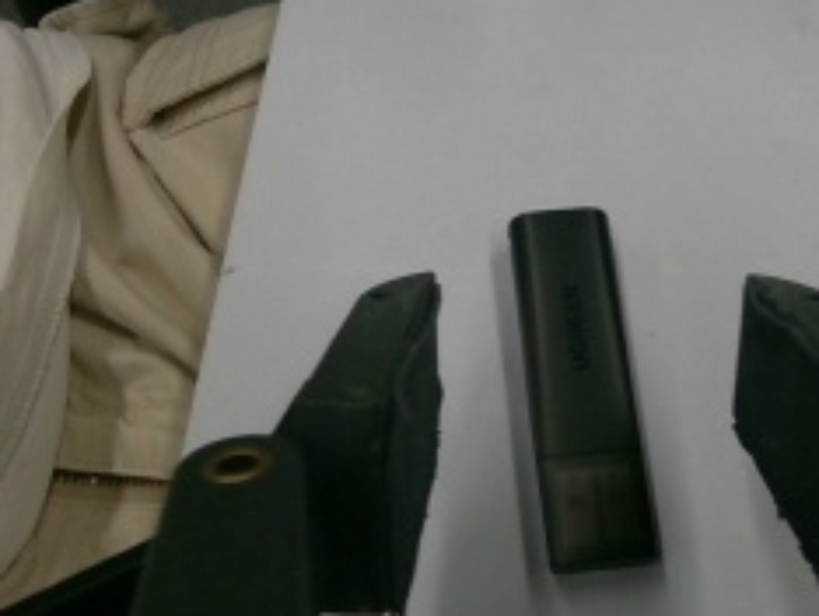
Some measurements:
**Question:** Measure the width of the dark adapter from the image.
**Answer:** 17 millimeters

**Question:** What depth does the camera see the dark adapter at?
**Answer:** 123 millimeters

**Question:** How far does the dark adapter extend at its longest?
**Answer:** 62 millimeters

